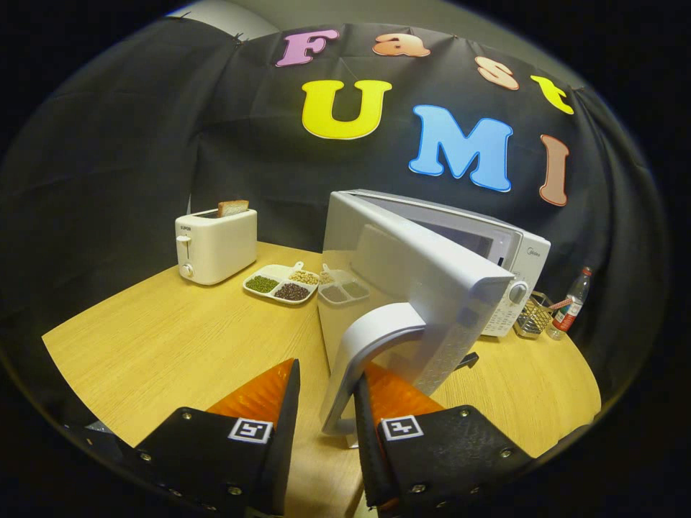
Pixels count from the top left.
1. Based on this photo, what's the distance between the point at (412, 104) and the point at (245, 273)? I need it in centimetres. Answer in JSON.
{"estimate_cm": 80.3}
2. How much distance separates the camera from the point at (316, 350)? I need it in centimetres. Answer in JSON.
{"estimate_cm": 33.6}
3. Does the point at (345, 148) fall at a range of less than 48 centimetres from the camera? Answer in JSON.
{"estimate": false}
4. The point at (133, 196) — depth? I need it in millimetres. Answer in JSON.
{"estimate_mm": 528}
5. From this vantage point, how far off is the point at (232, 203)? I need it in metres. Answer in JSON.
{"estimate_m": 0.495}
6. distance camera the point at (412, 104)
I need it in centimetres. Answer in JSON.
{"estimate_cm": 59.9}
